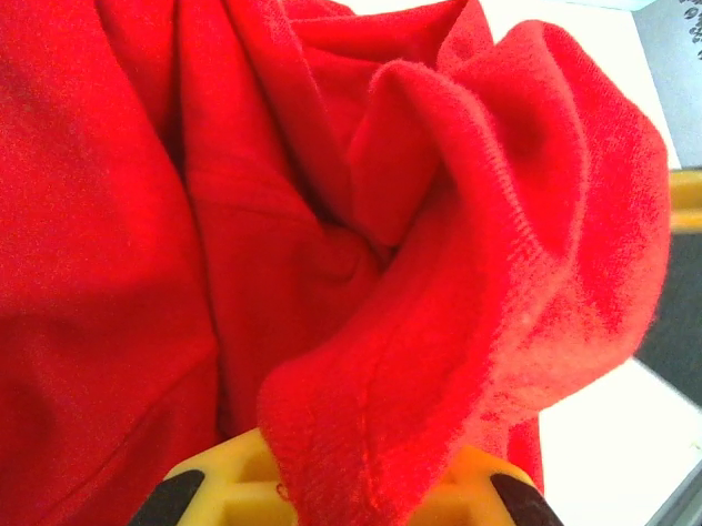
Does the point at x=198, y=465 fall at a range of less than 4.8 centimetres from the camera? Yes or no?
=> No.
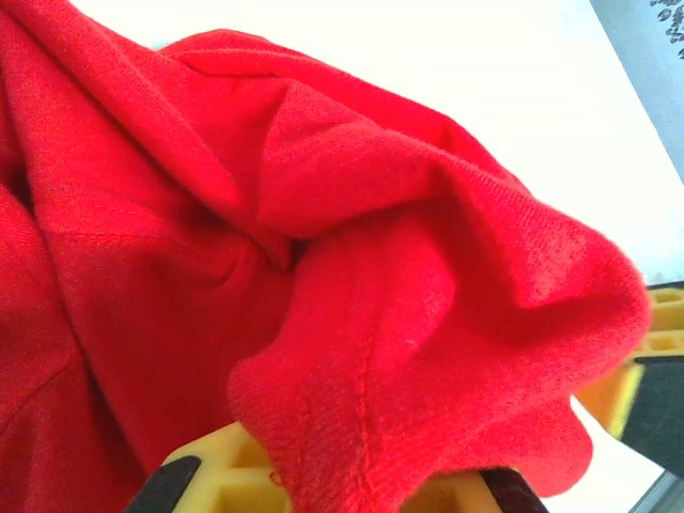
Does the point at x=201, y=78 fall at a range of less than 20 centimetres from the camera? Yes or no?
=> Yes.
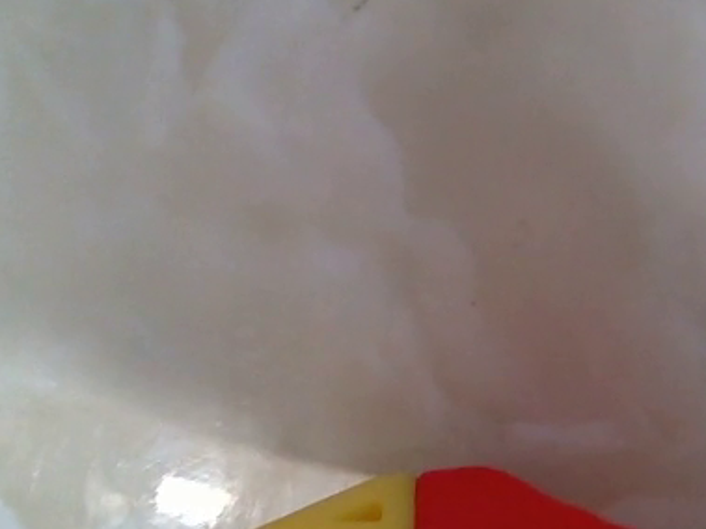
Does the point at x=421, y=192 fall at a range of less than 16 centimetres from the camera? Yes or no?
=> Yes.
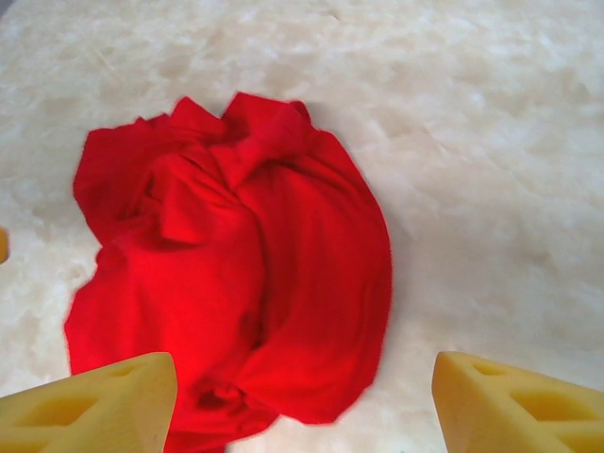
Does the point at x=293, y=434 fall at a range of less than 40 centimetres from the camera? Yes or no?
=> Yes.
